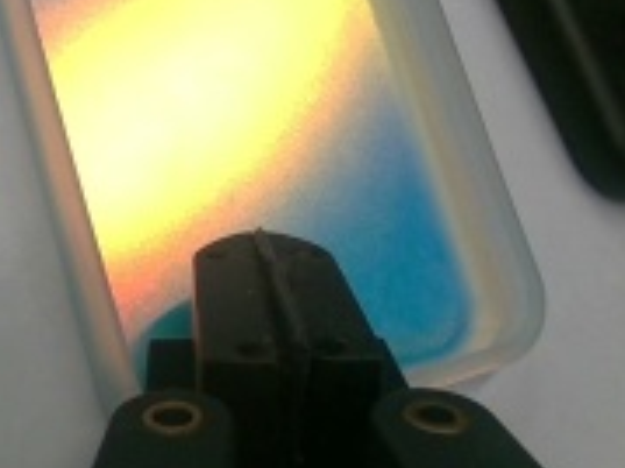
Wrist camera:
Estimate the camera's range to the surface at (12,1).
around 115mm
Find the distance between the surface at (302,371) and the camera.
around 76mm
I'm wondering how far the surface at (130,424) is from the surface at (116,378).
around 39mm
Estimate the real-world distance between the surface at (302,371) and the surface at (12,455).
around 46mm
what depth is the surface at (130,424) at
around 66mm
Between the surface at (12,455) and the surface at (427,371), which is further from where the shot was taken?
the surface at (427,371)
